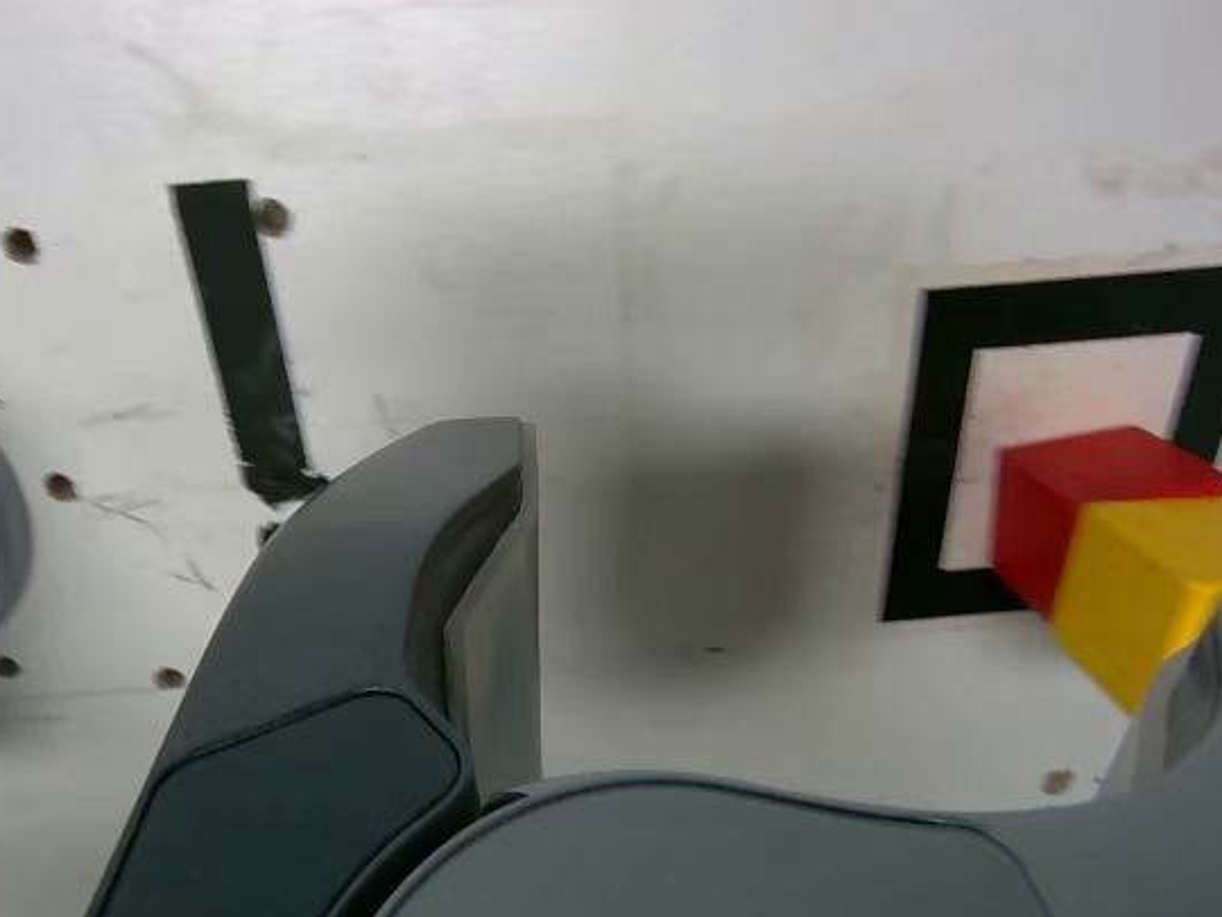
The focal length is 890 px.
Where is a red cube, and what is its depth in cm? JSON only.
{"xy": [1051, 481], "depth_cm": 23.0}
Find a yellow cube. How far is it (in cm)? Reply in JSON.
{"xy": [1148, 573], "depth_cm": 19.5}
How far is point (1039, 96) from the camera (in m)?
0.21
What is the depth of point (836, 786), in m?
0.31
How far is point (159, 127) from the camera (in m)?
0.21
